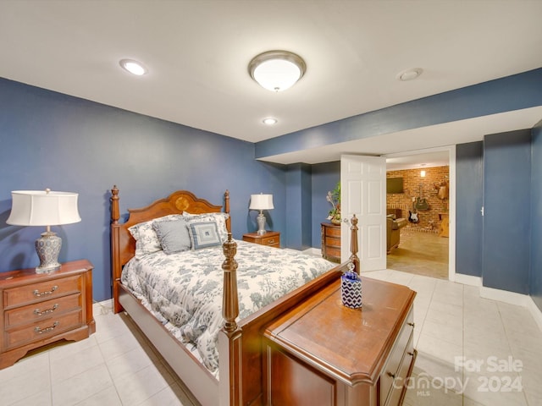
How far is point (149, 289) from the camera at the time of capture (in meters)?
1.94

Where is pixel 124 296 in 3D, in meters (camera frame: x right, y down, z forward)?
(-1.57, 1.00, 2.34)

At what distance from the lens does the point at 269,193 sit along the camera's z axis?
15.3 ft

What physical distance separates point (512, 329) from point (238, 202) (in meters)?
3.74

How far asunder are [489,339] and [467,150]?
2528mm

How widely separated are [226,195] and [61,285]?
228 centimetres

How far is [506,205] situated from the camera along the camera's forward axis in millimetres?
2676

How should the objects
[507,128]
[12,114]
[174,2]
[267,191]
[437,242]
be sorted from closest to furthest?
[174,2] → [12,114] → [507,128] → [267,191] → [437,242]

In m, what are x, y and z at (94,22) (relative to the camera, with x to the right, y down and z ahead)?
(-1.10, -1.13, 1.36)

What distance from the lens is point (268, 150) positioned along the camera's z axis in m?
4.04

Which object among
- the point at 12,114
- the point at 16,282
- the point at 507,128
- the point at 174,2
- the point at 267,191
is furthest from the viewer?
the point at 267,191

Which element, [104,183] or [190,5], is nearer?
[190,5]

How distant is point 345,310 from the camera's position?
1.36 meters

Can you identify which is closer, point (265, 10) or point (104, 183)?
point (265, 10)

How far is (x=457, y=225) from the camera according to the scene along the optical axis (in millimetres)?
3283

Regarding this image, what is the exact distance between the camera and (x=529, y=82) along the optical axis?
1.90 m

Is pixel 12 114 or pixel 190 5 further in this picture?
pixel 12 114

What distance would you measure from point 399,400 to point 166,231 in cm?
247

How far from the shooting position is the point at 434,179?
705 cm

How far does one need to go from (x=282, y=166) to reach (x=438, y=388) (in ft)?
13.7

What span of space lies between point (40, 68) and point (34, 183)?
1066mm

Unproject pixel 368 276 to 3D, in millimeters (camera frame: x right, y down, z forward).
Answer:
(1636, 1226, 3652)

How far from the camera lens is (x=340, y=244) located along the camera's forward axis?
13.3 feet
